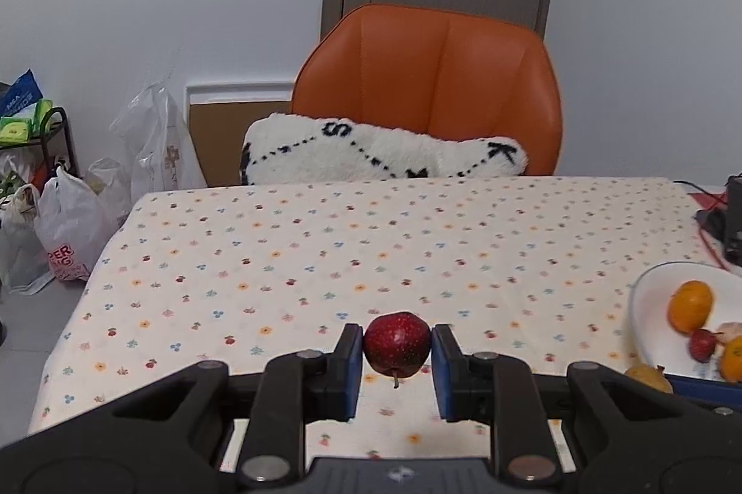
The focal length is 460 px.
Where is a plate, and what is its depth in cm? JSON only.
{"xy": [658, 302], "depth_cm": 32.2}
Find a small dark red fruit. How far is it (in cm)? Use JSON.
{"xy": [396, 352], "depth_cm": 14.3}
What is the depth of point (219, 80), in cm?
150.6
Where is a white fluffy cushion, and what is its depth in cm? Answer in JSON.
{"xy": [386, 150], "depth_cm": 73.4}
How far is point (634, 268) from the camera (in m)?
0.40
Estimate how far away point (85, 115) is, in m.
1.40
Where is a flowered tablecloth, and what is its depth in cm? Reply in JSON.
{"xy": [380, 247], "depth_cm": 39.1}
